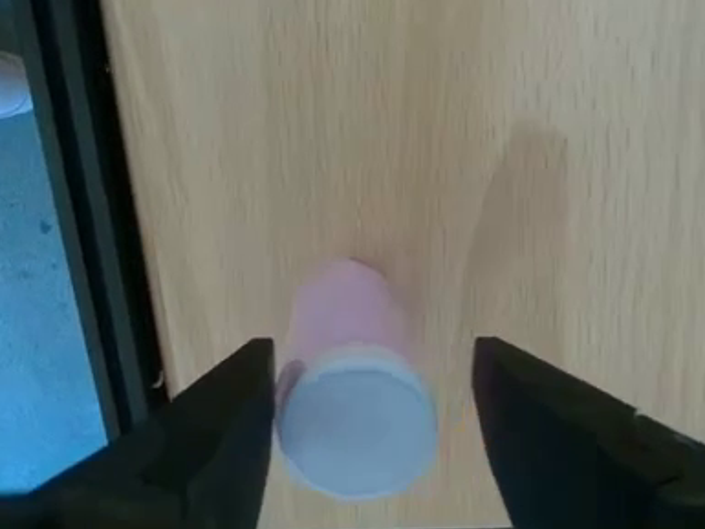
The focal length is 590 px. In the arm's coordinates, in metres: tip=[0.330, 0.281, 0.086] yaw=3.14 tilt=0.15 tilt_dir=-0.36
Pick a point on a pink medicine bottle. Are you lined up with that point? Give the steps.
Pink medicine bottle: pixel (352, 383)
Spot straight below the gripper: (387, 360)
Offset right in the image ≈ -0.005 m
Offset up in the image ≈ 0.004 m
Image right, in the arm's axes = (cos(yaw), sin(yaw)) = (cos(3.14), sin(3.14)) = (-1.000, 0.002)
Image up, in the arm's axes = (-sin(yaw), cos(yaw)) = (-0.002, -1.000)
Move = offset right * image right + offset up * image up = -0.005 * (-1.000, 0.002) + 0.004 * (-0.002, -1.000) = (0.005, -0.004) m
Goal = tip + move = (0.330, 0.281) + (0.005, -0.004) = (0.335, 0.277) m
Length of the move = sqrt(0.005^2 + (-0.004)^2) = 0.006 m
Lined up (within 0.02 m)? 0.006 < 0.02, so yes
